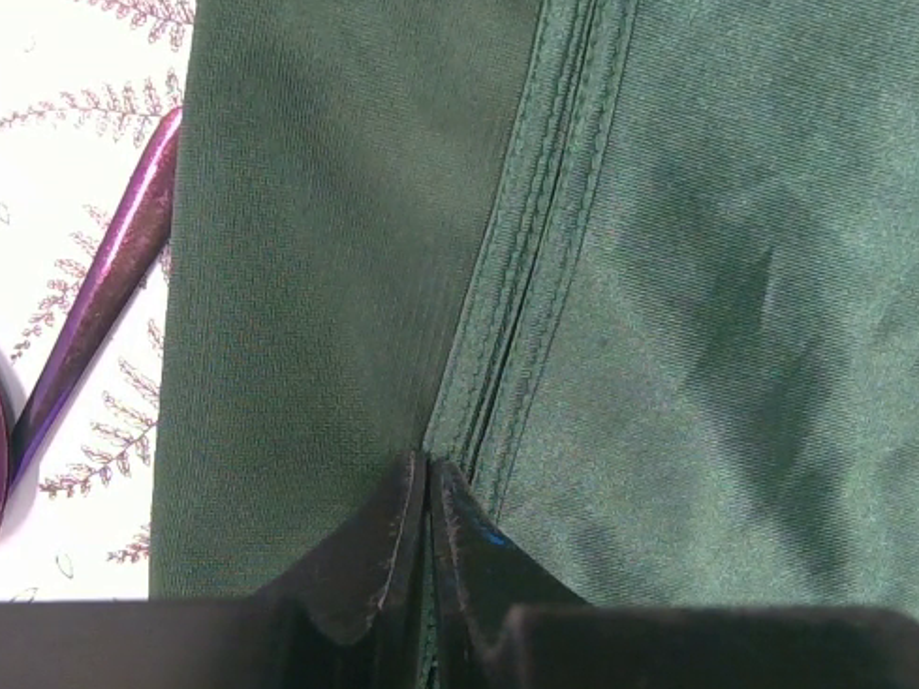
In the camera view, is neither 'the gripper is right of the purple handle at <102, 303>' nor 'the purple handle at <102, 303> is left of the gripper' false?
[a] no
[b] yes
[b] yes
With x growing to the right, is centre_x minus the purple handle at <102, 303>'s x less than zero?
[a] no
[b] yes
[a] no
